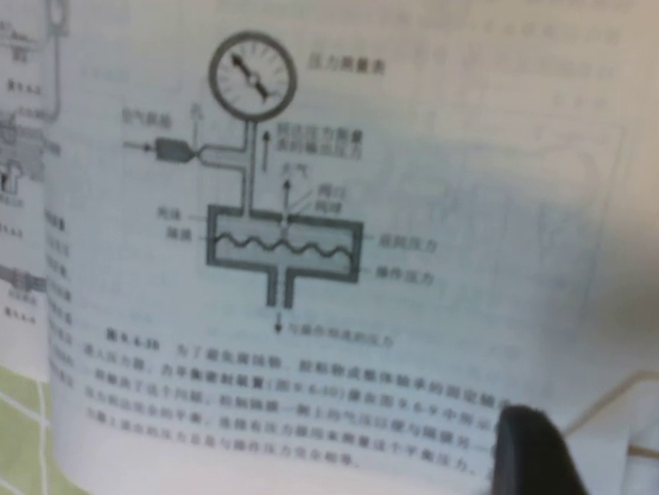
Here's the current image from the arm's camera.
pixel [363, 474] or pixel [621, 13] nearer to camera pixel [621, 13]
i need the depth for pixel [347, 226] ~133 mm
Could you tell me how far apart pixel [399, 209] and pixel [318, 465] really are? ~58 mm
